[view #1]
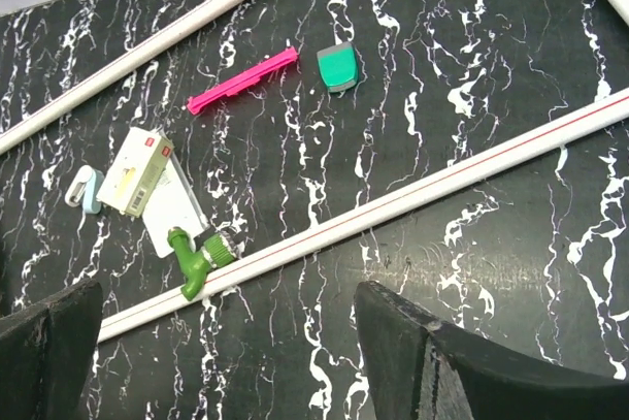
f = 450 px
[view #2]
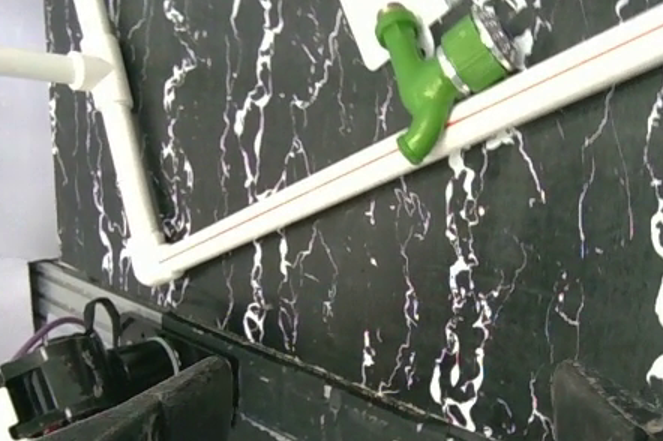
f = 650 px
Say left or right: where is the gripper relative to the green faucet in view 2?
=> left
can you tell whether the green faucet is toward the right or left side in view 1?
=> left
